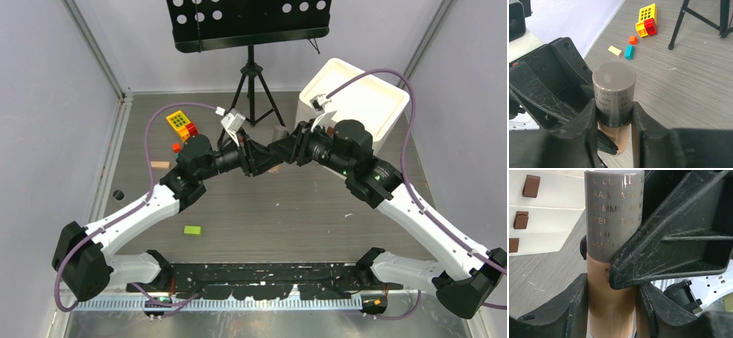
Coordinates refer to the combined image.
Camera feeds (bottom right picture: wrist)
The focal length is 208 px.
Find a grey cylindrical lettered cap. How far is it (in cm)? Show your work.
Location: (599, 256)
Endpoints: (586, 214), (641, 214)
Apparent size = 641 - 586 = 55 px
Actual size: about 2.8 cm
Distance from the camera = focal length * actual size / apparent size = 208 * 2.8 / 55 = 10.6 cm
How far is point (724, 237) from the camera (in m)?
0.124
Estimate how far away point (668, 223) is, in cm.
11.1
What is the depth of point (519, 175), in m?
0.300
